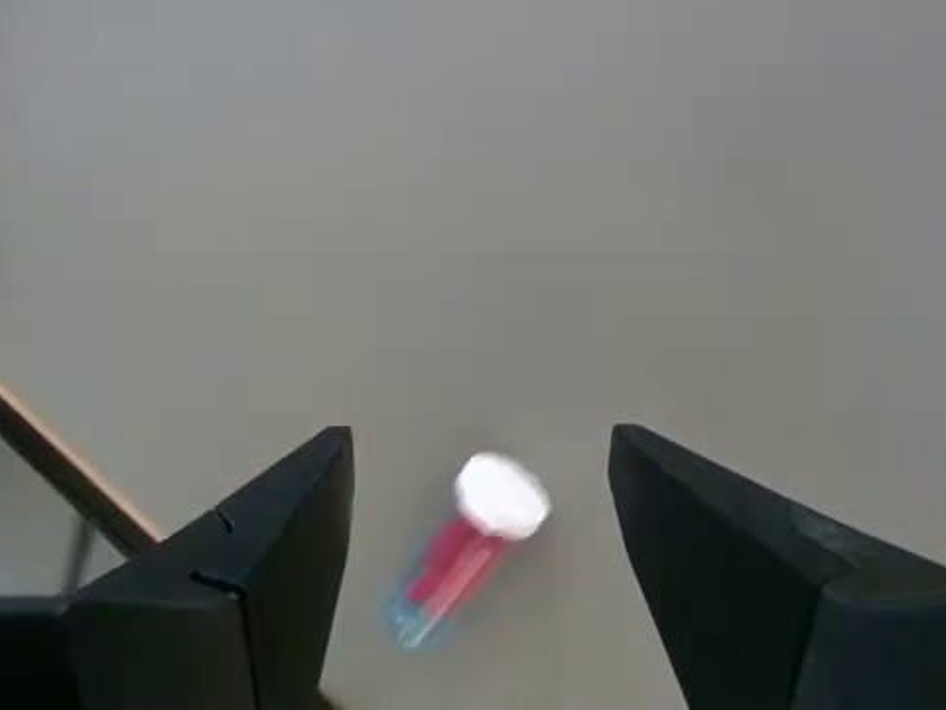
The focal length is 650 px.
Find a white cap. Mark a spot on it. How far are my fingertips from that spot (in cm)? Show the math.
Where the fingertips would meet: pixel (499, 461), depth ≈ 10.9 cm
White cap: pixel (503, 499), depth ≈ 17.5 cm
Ahead = object depth − fingertip depth = 17.5 − 10.9 = 6.6 cm
Right of the fingertips ≈ 0.8 cm
Down from the fingertips ≈ 2.2 cm
Straight-line distance = √(ahead² + right² + down²) = √(6.6² + 0.8² + 2.2²) = 7.0 cm
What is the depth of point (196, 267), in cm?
24.5
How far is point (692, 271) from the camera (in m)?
0.164
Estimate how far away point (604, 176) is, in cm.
17.1
